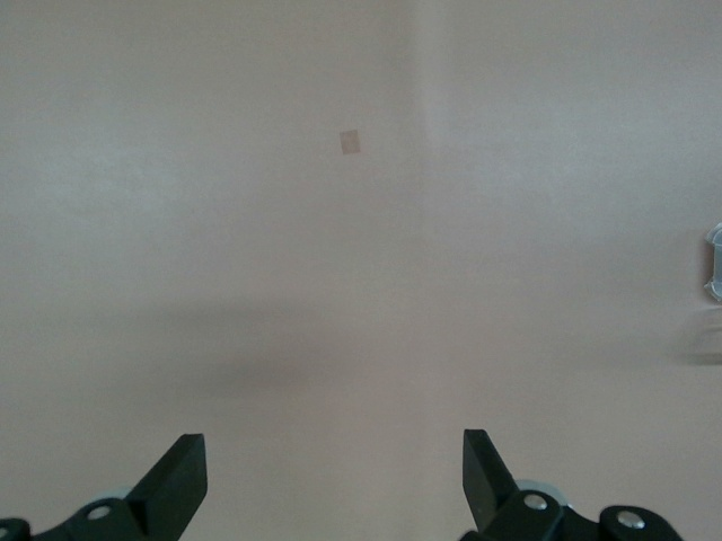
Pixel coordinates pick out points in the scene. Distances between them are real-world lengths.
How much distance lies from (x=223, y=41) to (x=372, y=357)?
0.46 metres

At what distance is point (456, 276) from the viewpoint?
0.59m

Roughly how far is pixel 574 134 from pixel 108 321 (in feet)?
2.24

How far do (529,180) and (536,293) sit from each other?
0.15 meters

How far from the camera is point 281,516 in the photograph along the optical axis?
642 mm

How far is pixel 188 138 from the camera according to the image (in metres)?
0.58

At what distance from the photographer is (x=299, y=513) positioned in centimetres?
64.0

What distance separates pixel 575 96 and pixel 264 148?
0.41 metres

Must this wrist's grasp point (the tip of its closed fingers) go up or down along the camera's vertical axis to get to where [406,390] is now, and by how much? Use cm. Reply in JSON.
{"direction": "down", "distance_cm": 9.9}

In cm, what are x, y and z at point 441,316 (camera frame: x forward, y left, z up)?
(59.6, -10.5, -5.6)

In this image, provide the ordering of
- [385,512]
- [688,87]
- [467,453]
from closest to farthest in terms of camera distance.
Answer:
[467,453]
[688,87]
[385,512]

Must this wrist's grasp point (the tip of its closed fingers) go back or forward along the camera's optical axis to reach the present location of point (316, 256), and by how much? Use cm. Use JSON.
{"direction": "forward", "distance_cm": 42.9}

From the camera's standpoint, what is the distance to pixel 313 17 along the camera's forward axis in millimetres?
556

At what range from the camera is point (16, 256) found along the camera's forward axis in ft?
2.00

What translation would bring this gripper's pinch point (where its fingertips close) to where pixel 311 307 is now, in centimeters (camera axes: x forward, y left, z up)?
(43.8, 6.2, 1.9)

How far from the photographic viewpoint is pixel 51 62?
0.58m

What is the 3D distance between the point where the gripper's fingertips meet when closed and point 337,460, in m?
0.51

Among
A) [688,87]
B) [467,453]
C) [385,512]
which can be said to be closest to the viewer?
[467,453]

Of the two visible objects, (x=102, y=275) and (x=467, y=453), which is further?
(x=102, y=275)

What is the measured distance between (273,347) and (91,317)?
10.41 inches

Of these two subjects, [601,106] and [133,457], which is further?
[133,457]

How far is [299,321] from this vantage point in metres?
0.61

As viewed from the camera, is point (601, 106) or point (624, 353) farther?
point (624, 353)

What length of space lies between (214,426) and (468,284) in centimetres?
41.4

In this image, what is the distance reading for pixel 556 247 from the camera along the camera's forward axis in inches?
22.78

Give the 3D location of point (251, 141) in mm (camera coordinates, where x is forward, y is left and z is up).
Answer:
(579, 151, 178)

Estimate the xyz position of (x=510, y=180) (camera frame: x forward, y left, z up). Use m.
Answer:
(0.571, -0.191, 0.124)
